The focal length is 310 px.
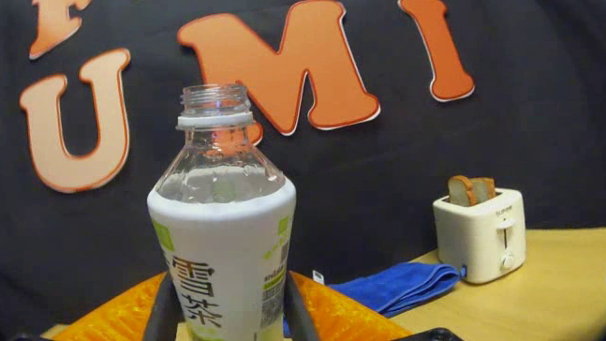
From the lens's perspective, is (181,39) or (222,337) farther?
(181,39)

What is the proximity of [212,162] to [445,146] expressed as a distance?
0.659m

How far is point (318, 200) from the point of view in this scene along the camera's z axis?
581mm

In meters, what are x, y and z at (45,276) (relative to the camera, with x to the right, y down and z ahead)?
(-0.555, 0.305, 0.453)

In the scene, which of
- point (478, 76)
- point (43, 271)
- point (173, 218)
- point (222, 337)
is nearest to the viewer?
point (173, 218)

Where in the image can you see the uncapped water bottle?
(224, 251)

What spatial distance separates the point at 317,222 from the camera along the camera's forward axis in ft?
1.916

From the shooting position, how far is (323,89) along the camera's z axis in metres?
0.568

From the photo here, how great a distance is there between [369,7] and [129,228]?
0.755m

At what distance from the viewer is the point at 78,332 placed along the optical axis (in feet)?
0.224

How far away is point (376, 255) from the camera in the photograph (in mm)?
628

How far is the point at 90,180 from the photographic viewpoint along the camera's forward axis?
19.15 inches

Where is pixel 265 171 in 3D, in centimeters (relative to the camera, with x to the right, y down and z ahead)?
(-1.3, 0.1, 10.6)

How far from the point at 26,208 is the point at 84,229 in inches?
6.76

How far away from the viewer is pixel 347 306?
11.2 cm

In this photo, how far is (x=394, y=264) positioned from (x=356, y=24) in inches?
24.10

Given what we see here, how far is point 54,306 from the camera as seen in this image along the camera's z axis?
1.511ft

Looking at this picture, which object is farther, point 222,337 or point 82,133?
point 82,133
